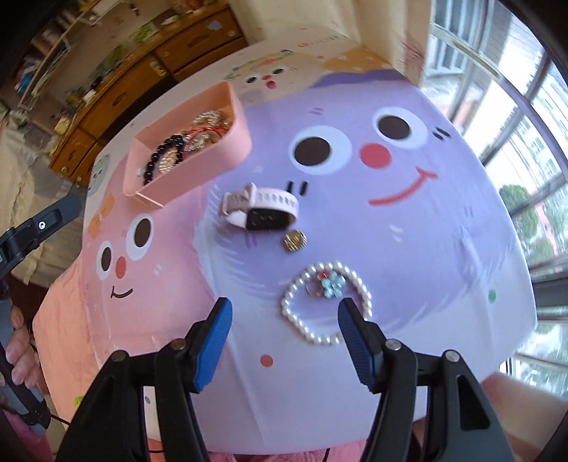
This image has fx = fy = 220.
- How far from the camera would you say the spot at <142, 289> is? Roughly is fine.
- about 24 cm
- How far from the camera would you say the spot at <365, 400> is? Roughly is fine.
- about 15 cm
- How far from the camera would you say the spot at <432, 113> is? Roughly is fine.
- about 19 cm
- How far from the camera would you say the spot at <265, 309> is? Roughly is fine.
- about 19 cm
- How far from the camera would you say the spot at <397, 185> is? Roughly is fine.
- about 19 cm
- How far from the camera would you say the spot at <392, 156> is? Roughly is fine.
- about 19 cm
